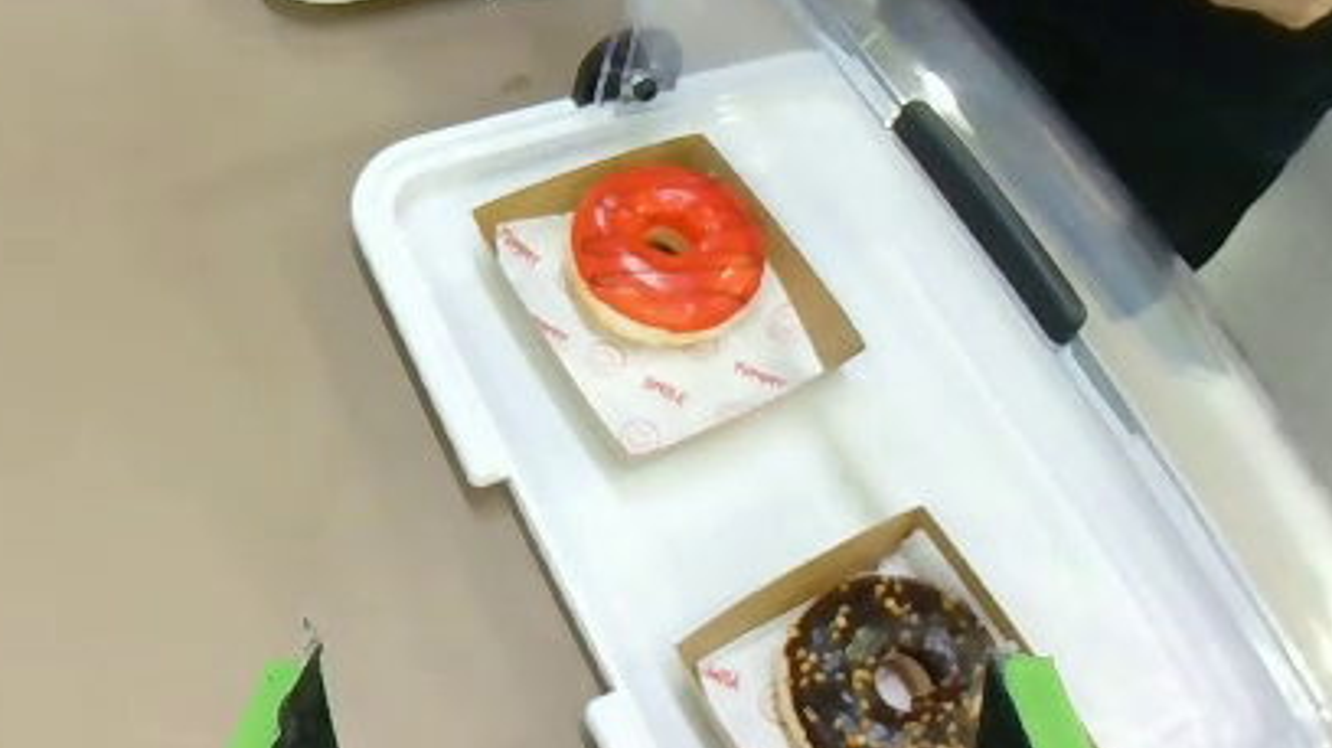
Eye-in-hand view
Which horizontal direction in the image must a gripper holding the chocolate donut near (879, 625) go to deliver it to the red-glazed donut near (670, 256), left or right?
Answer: left
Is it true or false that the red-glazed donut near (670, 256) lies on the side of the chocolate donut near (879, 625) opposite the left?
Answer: false
